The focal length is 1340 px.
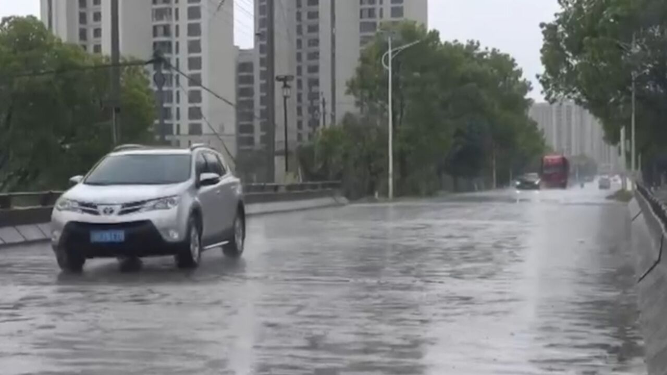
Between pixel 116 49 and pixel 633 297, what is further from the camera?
pixel 116 49

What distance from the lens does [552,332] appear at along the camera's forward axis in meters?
10.7

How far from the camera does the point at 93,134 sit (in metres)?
66.3

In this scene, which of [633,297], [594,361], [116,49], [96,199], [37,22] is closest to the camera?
[594,361]

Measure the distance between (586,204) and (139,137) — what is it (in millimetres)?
28119

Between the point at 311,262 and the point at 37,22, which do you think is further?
the point at 37,22

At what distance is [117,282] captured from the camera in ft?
49.6

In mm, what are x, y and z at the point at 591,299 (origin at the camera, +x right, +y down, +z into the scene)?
(2545, 1104, 13203)

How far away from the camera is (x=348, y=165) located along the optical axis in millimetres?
74875

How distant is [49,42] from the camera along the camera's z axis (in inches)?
2483

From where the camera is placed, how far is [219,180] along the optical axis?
61.7ft

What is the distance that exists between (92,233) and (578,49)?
49.7 metres

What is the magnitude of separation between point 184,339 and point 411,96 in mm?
68625

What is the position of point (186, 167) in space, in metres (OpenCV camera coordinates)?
(-1.96, -0.27, 17.84)

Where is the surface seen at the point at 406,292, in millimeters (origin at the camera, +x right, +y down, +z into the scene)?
(752, 1091, 13820)

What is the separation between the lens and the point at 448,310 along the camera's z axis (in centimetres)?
1223

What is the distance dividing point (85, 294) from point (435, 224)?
16.8 meters

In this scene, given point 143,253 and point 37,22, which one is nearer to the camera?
point 143,253

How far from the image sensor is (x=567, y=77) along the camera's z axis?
6375cm

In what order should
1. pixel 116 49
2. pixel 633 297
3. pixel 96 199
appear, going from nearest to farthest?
1. pixel 633 297
2. pixel 96 199
3. pixel 116 49

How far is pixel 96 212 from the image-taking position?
1644 centimetres

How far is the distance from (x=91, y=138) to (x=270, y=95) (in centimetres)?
2147

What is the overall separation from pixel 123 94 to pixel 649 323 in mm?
57717
